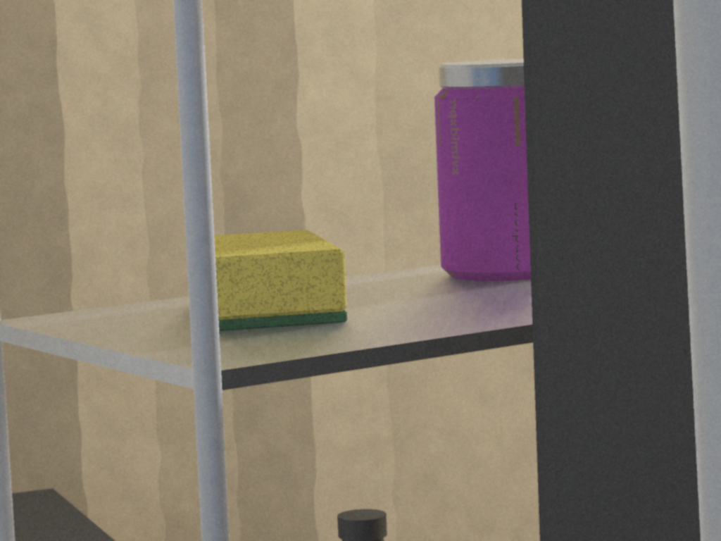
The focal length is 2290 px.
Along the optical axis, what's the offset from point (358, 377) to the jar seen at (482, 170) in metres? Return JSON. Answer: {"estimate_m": -2.76}
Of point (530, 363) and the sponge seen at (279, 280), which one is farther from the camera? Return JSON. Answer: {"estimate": "point (530, 363)"}
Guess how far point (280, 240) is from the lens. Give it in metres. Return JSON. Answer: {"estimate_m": 1.30}
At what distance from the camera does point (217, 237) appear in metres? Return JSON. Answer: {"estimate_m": 1.33}
